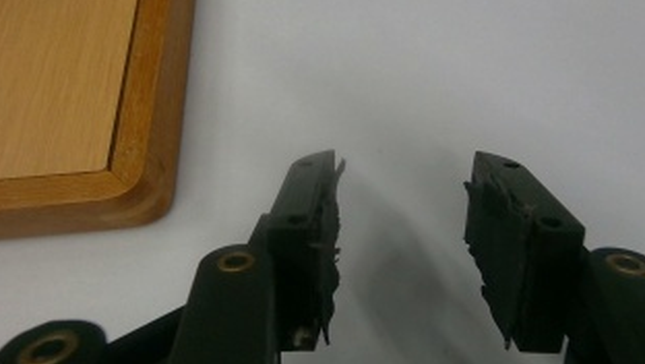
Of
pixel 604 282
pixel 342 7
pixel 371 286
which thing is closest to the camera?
pixel 604 282

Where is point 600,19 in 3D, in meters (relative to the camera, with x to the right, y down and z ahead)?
(0.101, -0.059, 0.153)

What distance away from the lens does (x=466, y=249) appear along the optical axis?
12.1 cm

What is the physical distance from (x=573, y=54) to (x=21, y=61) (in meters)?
0.173

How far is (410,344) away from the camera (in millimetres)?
112

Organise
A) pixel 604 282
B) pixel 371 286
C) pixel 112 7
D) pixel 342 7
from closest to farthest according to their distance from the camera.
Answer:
pixel 604 282 < pixel 371 286 < pixel 112 7 < pixel 342 7

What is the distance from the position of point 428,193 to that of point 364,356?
4.8 cm

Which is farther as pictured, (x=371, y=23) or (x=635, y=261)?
(x=371, y=23)

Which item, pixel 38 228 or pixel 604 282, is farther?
pixel 38 228

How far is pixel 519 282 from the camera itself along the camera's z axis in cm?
7.0

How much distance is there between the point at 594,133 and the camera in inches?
5.24

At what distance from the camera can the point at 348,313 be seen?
11.6cm

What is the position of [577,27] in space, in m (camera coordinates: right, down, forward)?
(0.092, -0.055, 0.152)

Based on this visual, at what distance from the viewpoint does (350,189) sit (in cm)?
13.2

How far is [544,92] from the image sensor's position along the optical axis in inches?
5.56

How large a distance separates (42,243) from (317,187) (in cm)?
9.3

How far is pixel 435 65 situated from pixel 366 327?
8.8 cm

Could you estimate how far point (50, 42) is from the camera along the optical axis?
0.451 ft

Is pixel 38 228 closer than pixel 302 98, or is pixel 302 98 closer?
pixel 38 228

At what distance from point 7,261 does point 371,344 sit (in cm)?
10.1

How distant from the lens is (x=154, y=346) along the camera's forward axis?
0.067 metres

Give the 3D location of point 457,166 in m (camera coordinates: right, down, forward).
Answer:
(0.041, -0.005, 0.132)

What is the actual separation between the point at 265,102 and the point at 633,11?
0.138 m
